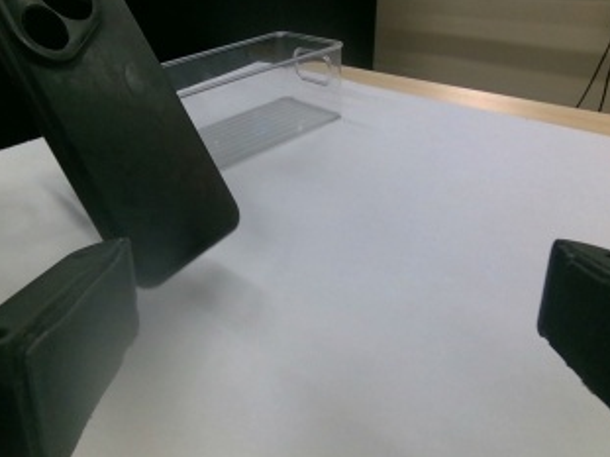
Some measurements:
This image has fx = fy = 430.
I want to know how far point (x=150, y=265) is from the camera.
About 18.0 centimeters from the camera.
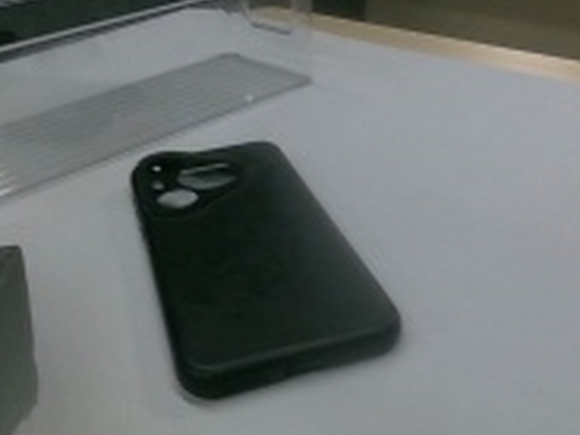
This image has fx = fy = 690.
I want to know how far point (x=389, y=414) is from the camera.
About 20.8 centimeters from the camera.
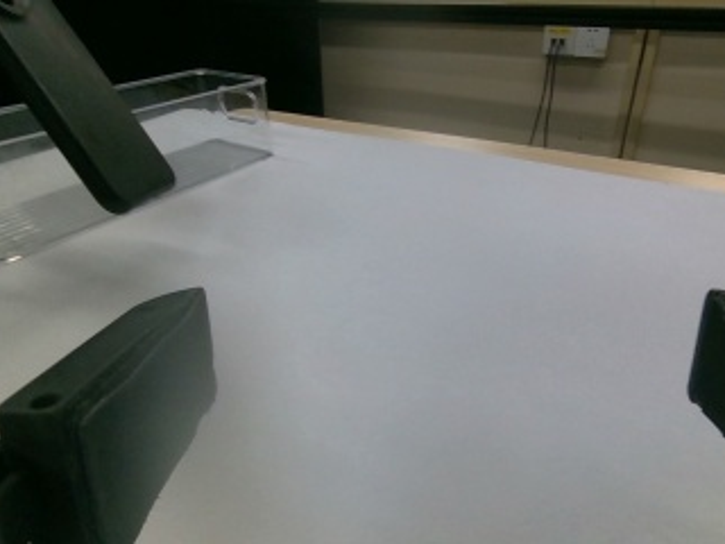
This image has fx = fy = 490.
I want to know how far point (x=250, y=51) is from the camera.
About 128.0 centimeters from the camera.
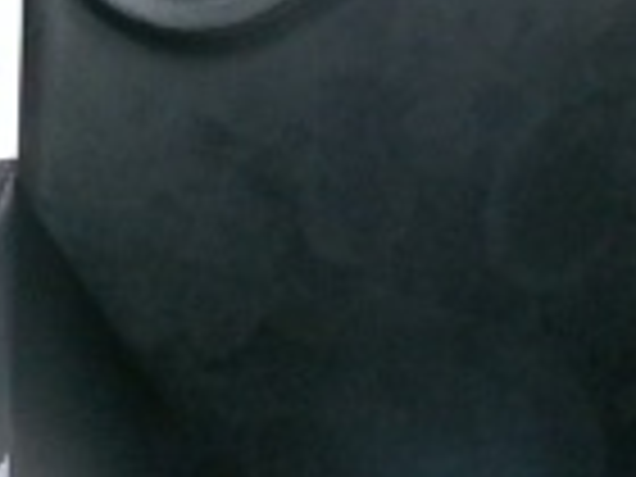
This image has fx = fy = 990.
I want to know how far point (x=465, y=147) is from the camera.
About 7.8 centimeters from the camera.
